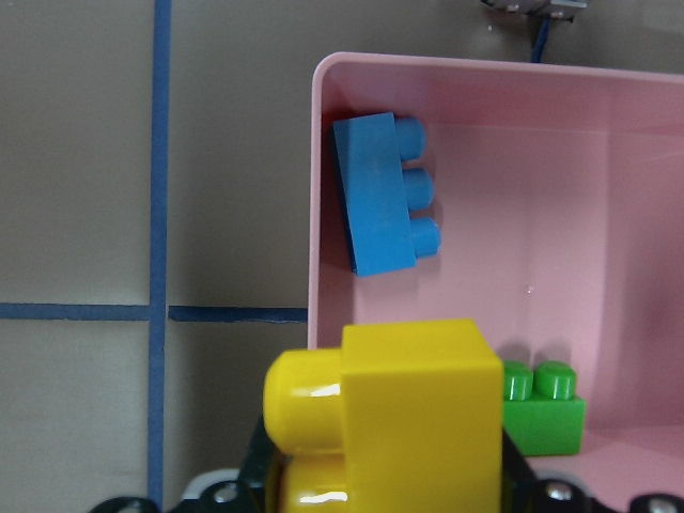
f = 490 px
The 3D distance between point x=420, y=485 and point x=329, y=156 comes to 0.224 m.
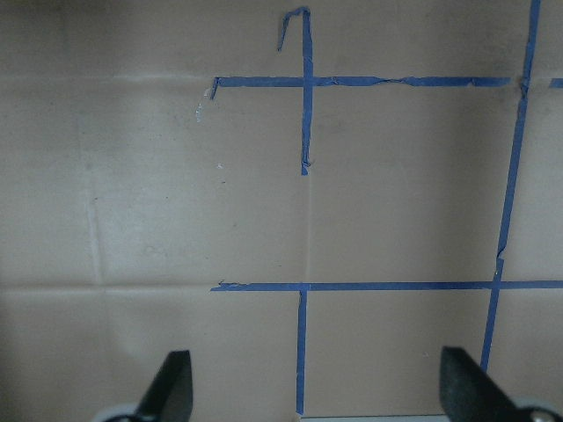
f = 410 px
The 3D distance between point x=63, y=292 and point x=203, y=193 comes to 0.215 m.
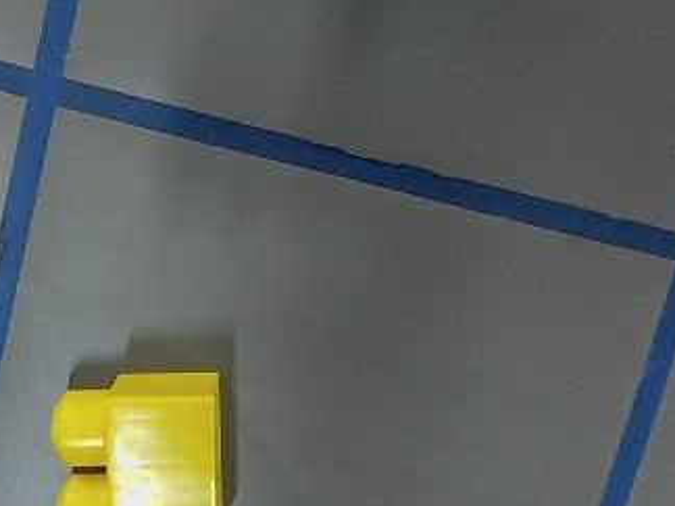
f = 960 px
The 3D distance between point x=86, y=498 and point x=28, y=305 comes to 0.068 m.
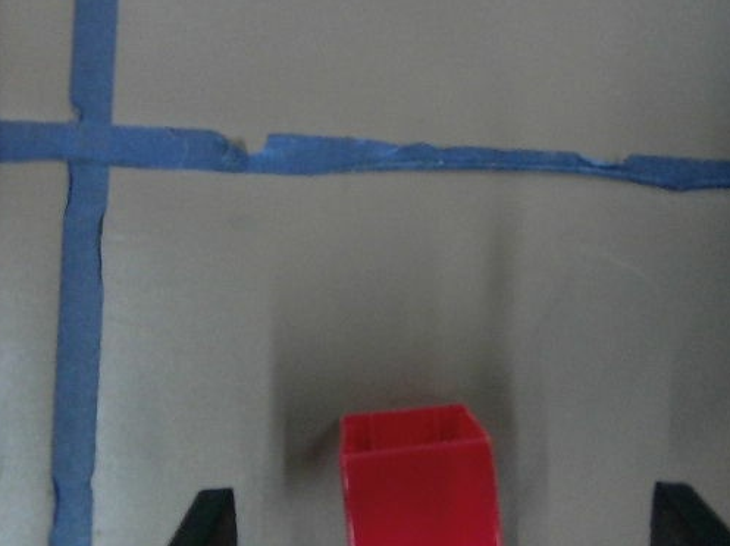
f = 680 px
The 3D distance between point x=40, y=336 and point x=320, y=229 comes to 0.072 m.
